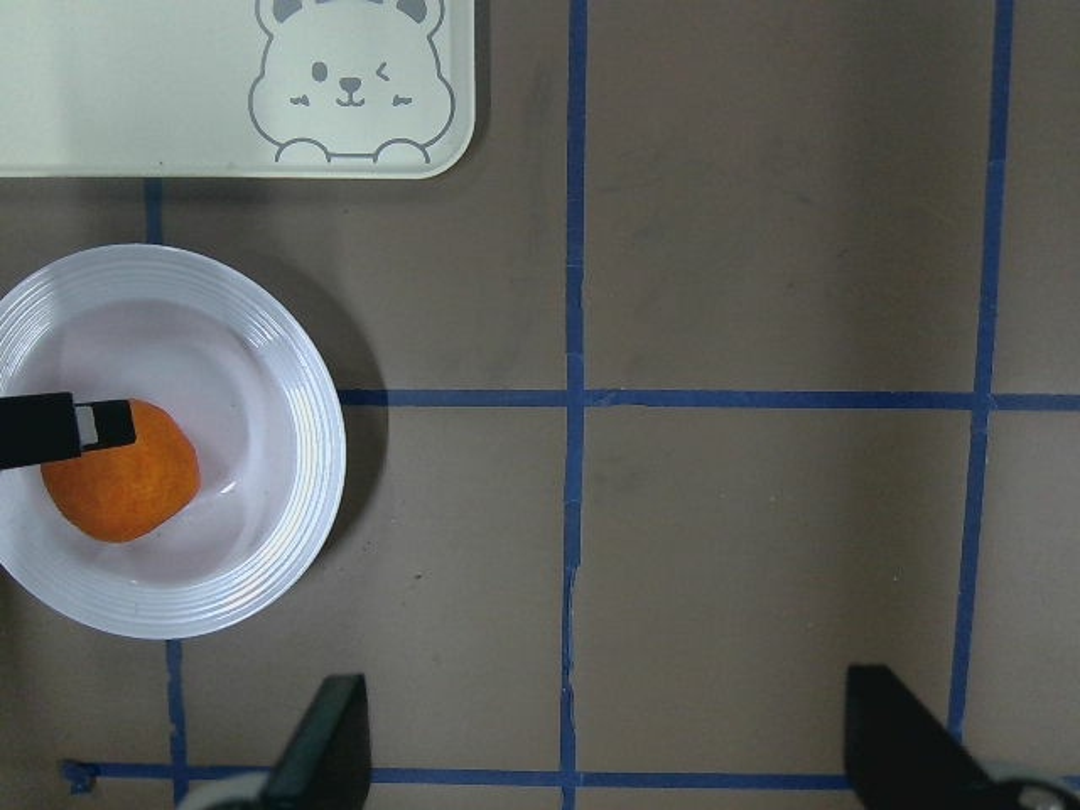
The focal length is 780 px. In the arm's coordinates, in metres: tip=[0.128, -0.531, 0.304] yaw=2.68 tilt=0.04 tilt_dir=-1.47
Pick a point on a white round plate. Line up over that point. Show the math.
White round plate: at (156, 324)
Where the gripper would land: (578, 474)
Error right in the picture ≈ -0.235 m
Error up in the picture ≈ 0.092 m
Picture right, in the arm's axes = (cos(yaw), sin(yaw)) = (cos(2.68), sin(2.68)) = (-0.895, 0.445)
Picture up, in the arm's axes = (-sin(yaw), cos(yaw)) = (-0.445, -0.895)
Move = error right × picture right + error up × picture up = -0.235 × (-0.895, 0.445) + 0.092 × (-0.445, -0.895) = (0.169, -0.187) m
New position = tip + move = (0.128, -0.531) + (0.169, -0.187) = (0.297, -0.718) m
Length of the move = √(0.169² + (-0.187)²) = 0.252 m
Already lined up (within 0.02 m)? 0.252 ≥ 0.02, so no
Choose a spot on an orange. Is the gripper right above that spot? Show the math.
Orange: at (118, 493)
Where the gripper would land: (578, 474)
Error right in the picture ≈ -0.236 m
Error up in the picture ≈ 0.005 m (as if seen from straight overhead; perspective puts the point's pixel below the landing spot)
Picture right, in the arm's axes = (cos(yaw), sin(yaw)) = (cos(2.68), sin(2.68)) = (-0.895, 0.445)
Picture up, in the arm's axes = (-sin(yaw), cos(yaw)) = (-0.445, -0.895)
Move = error right × picture right + error up × picture up = -0.236 × (-0.895, 0.445) + 0.005 × (-0.445, -0.895) = (0.209, -0.109) m
New position = tip + move = (0.128, -0.531) + (0.209, -0.109) = (0.337, -0.640) m
Length of the move = √(0.209² + (-0.109)²) = 0.236 m
Lined up (within 0.02 m)? 0.236 ≥ 0.02, so no
